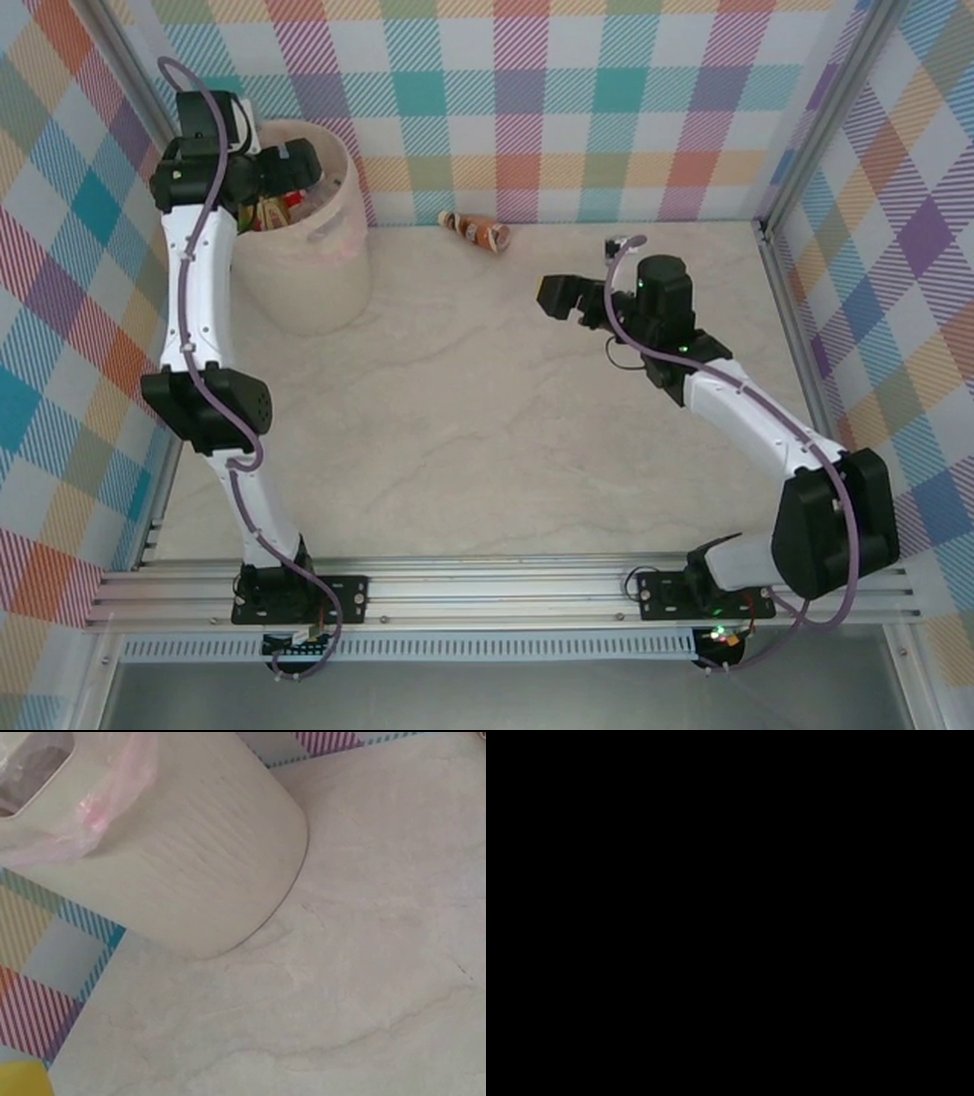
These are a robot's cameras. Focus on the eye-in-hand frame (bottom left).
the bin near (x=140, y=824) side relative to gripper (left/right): left
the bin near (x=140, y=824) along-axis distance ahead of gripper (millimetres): 333
